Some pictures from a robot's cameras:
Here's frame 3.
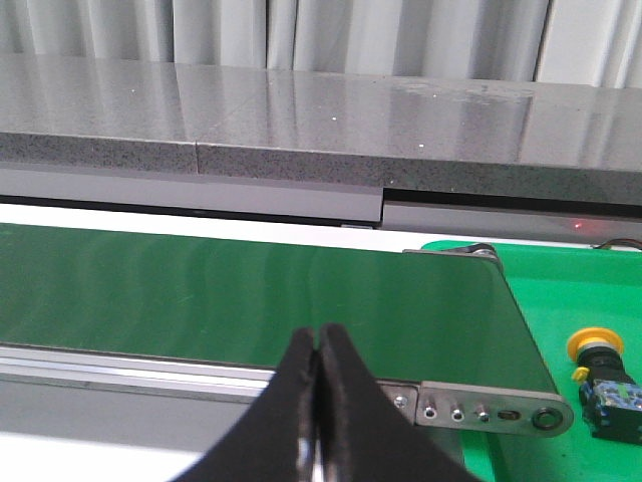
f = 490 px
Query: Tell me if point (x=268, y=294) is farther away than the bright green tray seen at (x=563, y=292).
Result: Nope
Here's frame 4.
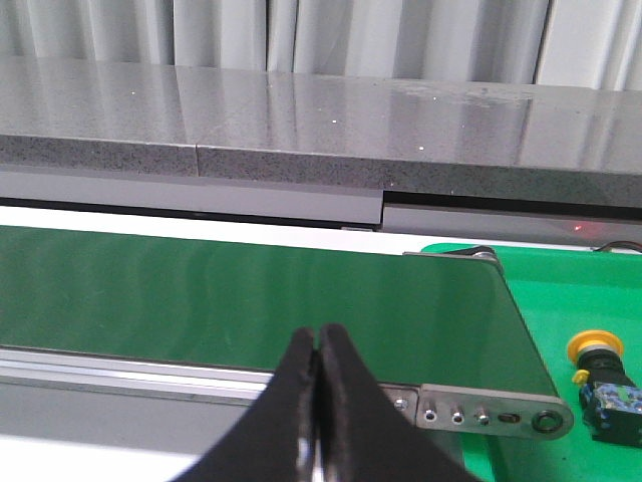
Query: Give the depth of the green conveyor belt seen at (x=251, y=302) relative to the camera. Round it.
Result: 0.32 metres
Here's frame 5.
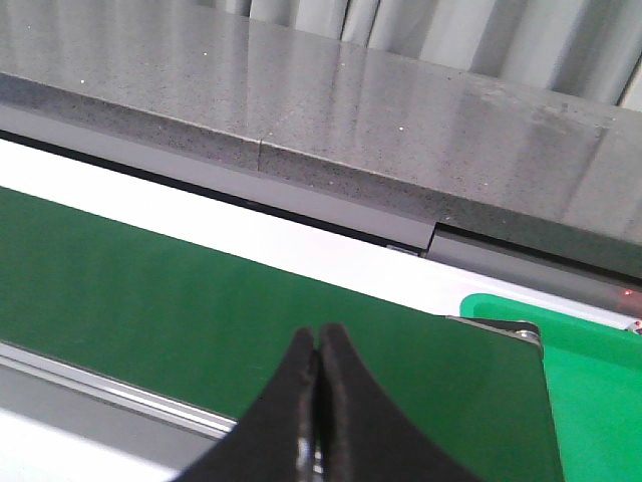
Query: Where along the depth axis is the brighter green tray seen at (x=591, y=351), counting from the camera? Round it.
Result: 0.46 metres
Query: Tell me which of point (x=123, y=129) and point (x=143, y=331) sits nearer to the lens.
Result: Point (x=143, y=331)
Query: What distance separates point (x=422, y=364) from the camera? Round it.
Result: 0.34 metres
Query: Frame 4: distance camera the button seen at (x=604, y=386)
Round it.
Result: 0.31 metres
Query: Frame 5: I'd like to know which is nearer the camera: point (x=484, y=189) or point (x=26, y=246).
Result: Point (x=26, y=246)
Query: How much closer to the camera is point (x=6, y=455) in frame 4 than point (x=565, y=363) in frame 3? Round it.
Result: 0.08 metres
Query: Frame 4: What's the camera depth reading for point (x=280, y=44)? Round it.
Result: 0.93 metres
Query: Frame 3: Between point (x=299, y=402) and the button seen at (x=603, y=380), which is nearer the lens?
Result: Point (x=299, y=402)
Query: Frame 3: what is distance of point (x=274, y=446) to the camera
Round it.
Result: 0.07 metres
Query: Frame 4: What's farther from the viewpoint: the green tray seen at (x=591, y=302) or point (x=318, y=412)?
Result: The green tray seen at (x=591, y=302)
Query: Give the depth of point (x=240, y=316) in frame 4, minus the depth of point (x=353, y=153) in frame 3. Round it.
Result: -0.21 metres
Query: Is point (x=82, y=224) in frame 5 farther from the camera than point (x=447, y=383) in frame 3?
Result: Yep
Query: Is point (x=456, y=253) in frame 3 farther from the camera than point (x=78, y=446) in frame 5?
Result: Yep
